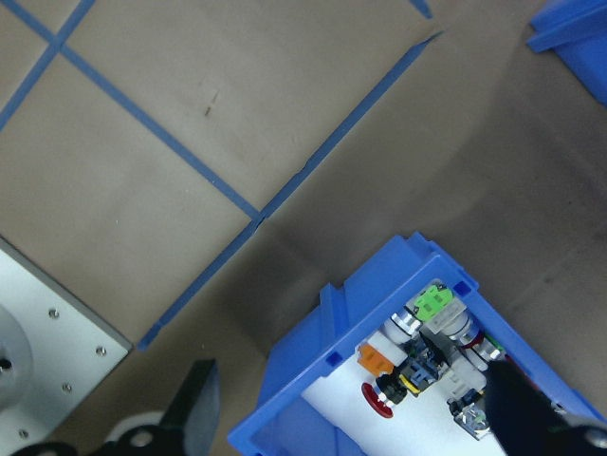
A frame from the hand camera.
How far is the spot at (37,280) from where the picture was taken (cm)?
about 43.1 cm
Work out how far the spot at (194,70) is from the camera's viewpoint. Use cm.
about 39.2 cm
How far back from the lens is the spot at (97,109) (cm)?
about 40.3 cm
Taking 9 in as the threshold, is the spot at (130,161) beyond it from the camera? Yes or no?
yes
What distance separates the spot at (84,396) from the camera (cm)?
about 46.1 cm
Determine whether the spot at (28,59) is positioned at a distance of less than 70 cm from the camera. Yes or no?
yes
